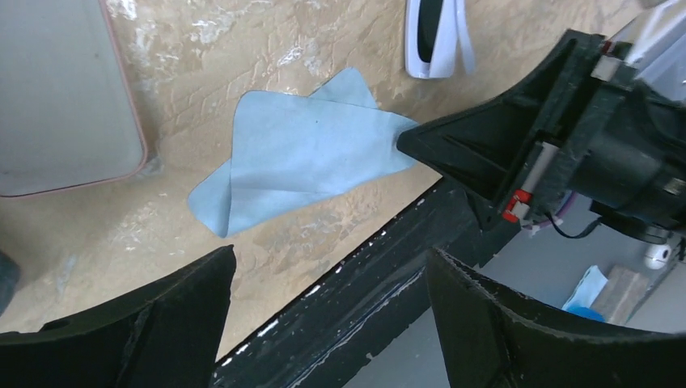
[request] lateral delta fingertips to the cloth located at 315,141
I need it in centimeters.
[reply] It's 1.3 centimeters left.
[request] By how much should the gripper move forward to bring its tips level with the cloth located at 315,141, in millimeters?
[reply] 101 millimeters ahead.
